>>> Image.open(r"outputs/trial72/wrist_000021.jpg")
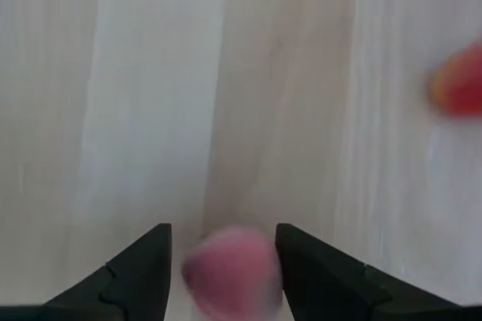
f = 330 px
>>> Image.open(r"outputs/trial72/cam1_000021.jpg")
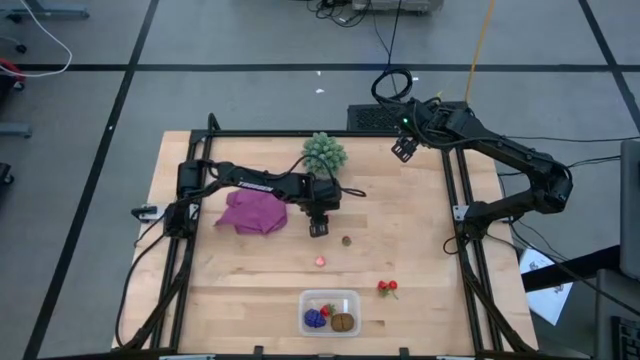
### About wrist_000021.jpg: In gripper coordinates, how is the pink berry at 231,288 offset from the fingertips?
1 mm to the right, 9 mm down, 13 mm back

